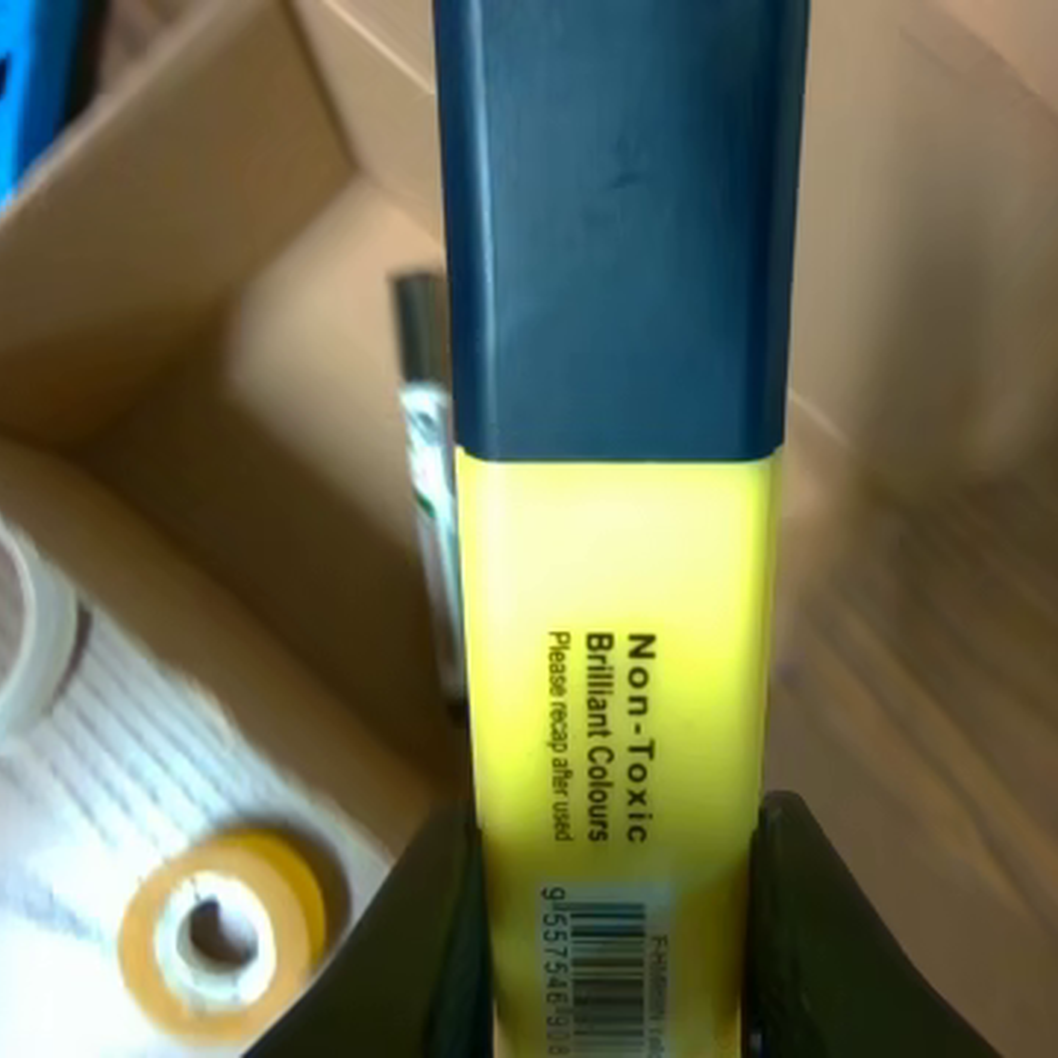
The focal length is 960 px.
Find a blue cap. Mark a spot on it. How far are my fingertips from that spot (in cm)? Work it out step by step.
Where the fingertips would meet: at (606, 875), depth ≈ 9.5 cm
Blue cap: at (621, 101), depth ≈ 5.9 cm
Ahead = object depth - fingertip depth = 5.9 - 9.5 = -3.6 cm
Right of the fingertips ≈ 0.1 cm
Down from the fingertips ≈ -6.1 cm
Distance = √(ahead² + right² + down²) = √((-3.6)² + 0.1² + (-6.1)²) = 7.1 cm
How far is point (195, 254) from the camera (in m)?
0.27
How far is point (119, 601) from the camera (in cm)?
21.0
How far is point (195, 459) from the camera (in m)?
0.30
